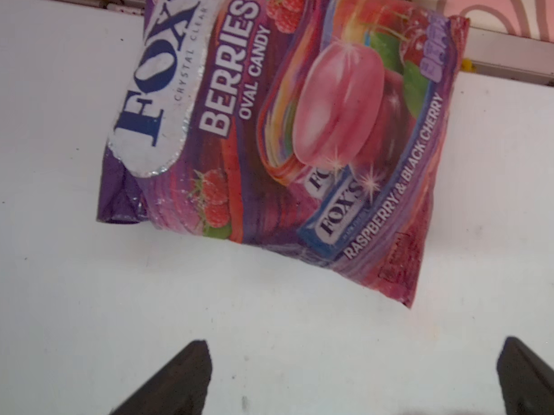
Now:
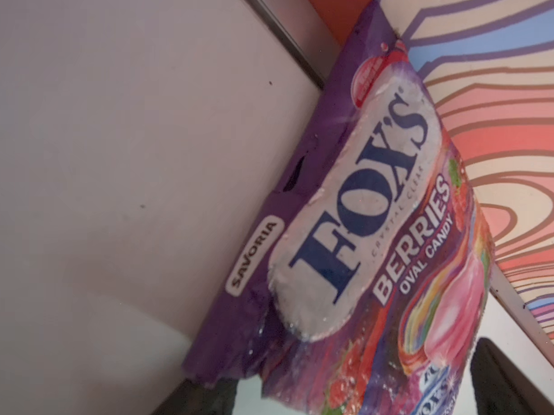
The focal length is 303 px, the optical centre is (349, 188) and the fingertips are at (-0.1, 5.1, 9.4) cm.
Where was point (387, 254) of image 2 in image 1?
[197, 93]
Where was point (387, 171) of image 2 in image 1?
[167, 33]
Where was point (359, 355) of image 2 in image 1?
[224, 182]
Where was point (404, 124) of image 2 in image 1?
out of view
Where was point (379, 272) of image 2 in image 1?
[197, 110]
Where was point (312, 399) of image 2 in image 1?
[186, 220]
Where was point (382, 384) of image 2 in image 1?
[259, 199]
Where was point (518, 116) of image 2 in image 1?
out of view
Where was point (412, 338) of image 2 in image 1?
[276, 152]
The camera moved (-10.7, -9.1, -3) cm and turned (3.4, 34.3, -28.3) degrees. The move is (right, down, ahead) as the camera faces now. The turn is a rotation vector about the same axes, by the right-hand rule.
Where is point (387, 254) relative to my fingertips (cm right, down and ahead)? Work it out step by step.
Same point in image 1: (197, 93)
Lens distortion: small
Corrected for the turn = (197, 93) rotated by (-3.4, -34.3, 28.3) degrees = (-28, -101)
Shift in x = -28 − 387 = -415 px
Pixels from centre = -28 − 349 = -377 px
Depth = (focal length × move right − pixels from centre × move ahead) ÷ shift = (303 × (-10.7) − (-377) × (-3)) ÷ (-415) = (-3242.1 − 1131) ÷ (-415) = -4373.1 ÷ (-415) = 10.5 cm
Right of the camera ≈ 1.3 cm
Down from the camera ≈ 2.1 cm
From the fingertips = (right, down, depth) − fingertips = (1.3, 2.1, 10.5) − (-0.1, 5.1, 9.4) = (1.4, -3.0, 1.1) cm
Would closing now pinch that exact spot? no
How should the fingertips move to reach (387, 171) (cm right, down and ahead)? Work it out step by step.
Same point in image 1: (167, 33)
Lens distortion: small
Corrected for the turn = (167, 33) rotated by (-3.4, -34.3, 28.3) degrees = (-29, -217)
Shift in x = -29 − 387 = -416 px
Pixels from centre = -29 − 349 = -378 px
Depth = (focal length × move right − pixels from centre × move ahead) ÷ shift = (303 × (-10.7) − (-378) × (-3)) ÷ (-416) = (-3242.1 − 1134) ÷ (-416) = -4376.1 ÷ (-416) = 10.5 cm
Right of the camera = (x − centre x) × depth ÷ focal length = (387 − 349) × 10.5 ÷ 303 = 1.3 cm
Down from the camera = (y − centre y) × depth ÷ focal length = (171 − 188) × 10.5 ÷ 303 = -0.6 cm
From the fingertips = (right, down, depth) − fingertips = (1.3, -0.6, 10.5) − (-0.1, 5.1, 9.4) = (1.4, -5.7, 1.1) cm
Would closing now pinch that exact spot? no
